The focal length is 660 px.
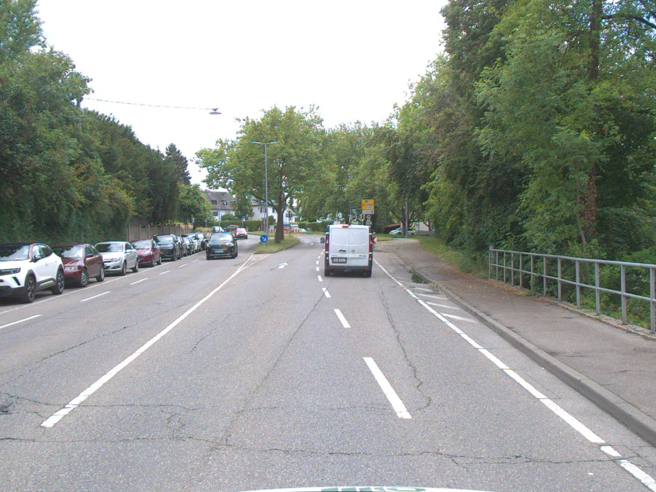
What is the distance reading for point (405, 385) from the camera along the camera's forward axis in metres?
7.08

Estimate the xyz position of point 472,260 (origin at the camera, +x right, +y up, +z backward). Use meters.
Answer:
(5.90, -0.56, -26.84)

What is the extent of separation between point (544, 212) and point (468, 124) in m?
6.74

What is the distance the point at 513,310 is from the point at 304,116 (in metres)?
55.4

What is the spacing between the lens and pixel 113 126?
145 ft

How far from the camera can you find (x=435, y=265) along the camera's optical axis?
3091 centimetres

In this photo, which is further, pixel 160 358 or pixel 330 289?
pixel 330 289

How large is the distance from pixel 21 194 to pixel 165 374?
1707 centimetres

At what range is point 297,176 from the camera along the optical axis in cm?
6149

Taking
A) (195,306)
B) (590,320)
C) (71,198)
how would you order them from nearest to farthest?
(590,320), (195,306), (71,198)

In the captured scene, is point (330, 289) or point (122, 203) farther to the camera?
point (122, 203)

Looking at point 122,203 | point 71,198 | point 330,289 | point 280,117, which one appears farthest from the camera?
point 280,117

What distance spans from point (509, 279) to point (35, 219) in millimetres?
18930

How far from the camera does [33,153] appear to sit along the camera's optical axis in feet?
76.6

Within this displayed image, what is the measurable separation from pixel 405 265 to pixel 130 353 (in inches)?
1008

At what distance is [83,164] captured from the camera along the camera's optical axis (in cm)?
3197

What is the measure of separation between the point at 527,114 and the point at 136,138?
133 feet

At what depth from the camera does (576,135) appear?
13.6 metres

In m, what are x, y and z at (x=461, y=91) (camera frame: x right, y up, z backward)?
(4.26, 4.68, -20.93)

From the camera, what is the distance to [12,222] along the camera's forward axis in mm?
25198

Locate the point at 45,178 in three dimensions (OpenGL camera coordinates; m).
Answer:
(-9.13, 2.09, -21.53)

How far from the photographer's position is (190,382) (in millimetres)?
7104

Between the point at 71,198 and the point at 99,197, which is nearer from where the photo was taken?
the point at 71,198
